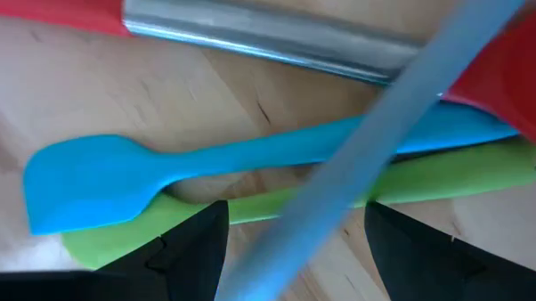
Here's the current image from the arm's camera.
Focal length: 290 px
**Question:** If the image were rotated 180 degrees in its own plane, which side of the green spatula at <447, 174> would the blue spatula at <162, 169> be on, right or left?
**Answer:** right

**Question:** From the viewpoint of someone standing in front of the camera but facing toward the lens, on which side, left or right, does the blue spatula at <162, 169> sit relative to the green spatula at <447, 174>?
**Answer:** right

